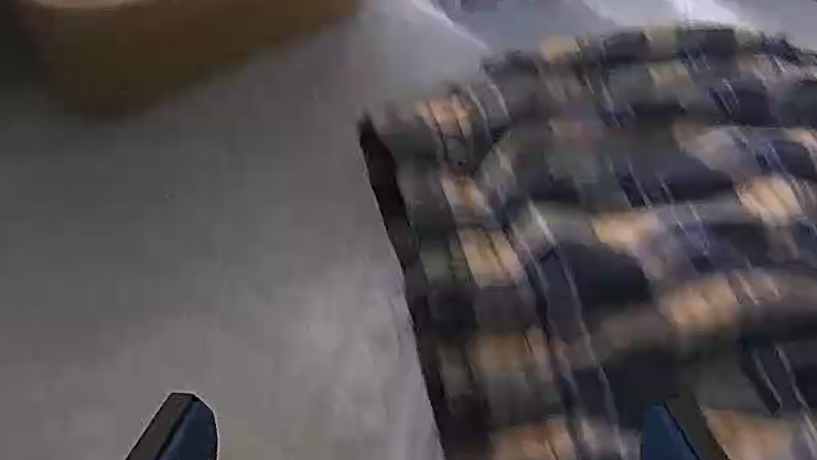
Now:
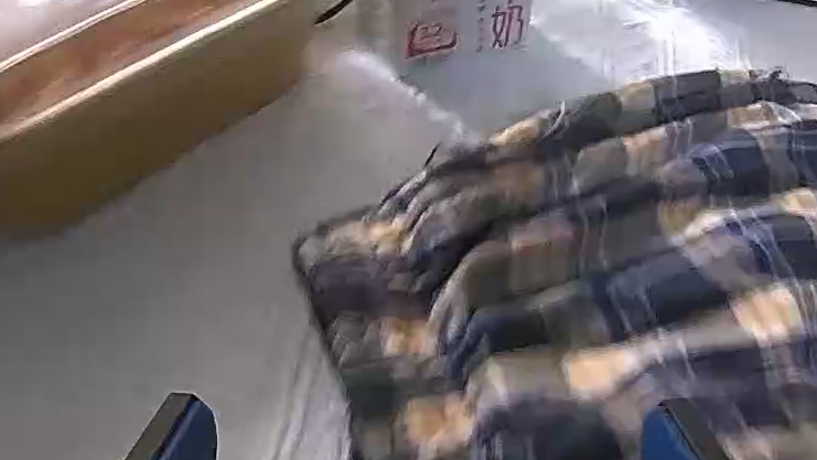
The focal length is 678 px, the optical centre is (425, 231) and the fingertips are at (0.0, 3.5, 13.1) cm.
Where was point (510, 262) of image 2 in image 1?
[549, 145]
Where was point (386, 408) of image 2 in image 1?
[444, 242]
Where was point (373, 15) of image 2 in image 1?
out of view
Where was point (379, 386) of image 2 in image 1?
[438, 226]
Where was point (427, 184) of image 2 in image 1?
[481, 78]
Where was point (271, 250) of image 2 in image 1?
[334, 139]
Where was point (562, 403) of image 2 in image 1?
[594, 248]
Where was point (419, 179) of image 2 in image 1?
[474, 75]
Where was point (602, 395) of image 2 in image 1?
[628, 245]
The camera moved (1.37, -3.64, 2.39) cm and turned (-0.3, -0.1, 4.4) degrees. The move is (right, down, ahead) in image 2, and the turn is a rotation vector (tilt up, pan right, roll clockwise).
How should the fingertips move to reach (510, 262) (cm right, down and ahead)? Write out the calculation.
In image 1: (549, 145)
Lens distortion: small
With the camera's turn undone = (549, 145) rotated by (0.3, 0.1, -4.4) degrees = (543, 132)
Shift in y = 132 - 262 = -130 px
Pixels from centre = 132 - 231 = -99 px
Depth = (focal length * move down - pixels from centre * move ahead) / shift = (678 * (-3.64) - (-99) * 2.39) / (-130) = (-2467.92 - (-236.61)) / (-130) = -2231.31 / (-130) = 17.2 cm
Right of the camera = (x - centre x) * depth / focal length = (510 - 425) * 17.2 / 678 = 2.2 cm
Down from the camera = (y - centre y) * depth / focal length = (262 - 231) * 17.2 / 678 = 0.8 cm
Offset = (right, down, depth) - fingertips = (2.2, 0.8, 17.2) - (0.0, 3.5, 13.1) = (2.2, -2.7, 4.1) cm
If I closed now, would that point be between the fingertips? no
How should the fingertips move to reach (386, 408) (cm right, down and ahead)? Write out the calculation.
In image 1: (444, 242)
Lens distortion: small
With the camera's turn undone = (444, 242) rotated by (0.3, 0.1, -4.4) degrees = (446, 237)
Shift in y = 237 - 408 = -171 px
Pixels from centre = 237 - 231 = 6 px
Depth = (focal length * move down - pixels from centre * move ahead) / shift = (678 * (-3.64) - 6 * 2.39) / (-171) = (-2467.92 - 14.34) / (-171) = -2482.26 / (-171) = 14.5 cm
Right of the camera = (x - centre x) * depth / focal length = (386 - 425) * 14.5 / 678 = -0.8 cm
Down from the camera = (y - centre y) * depth / focal length = (408 - 231) * 14.5 / 678 = 3.8 cm
Offset = (right, down, depth) - fingertips = (-0.8, 3.8, 14.5) - (0.0, 3.5, 13.1) = (-0.8, 0.3, 1.4) cm
If I closed now, would that point be between the fingertips? maybe
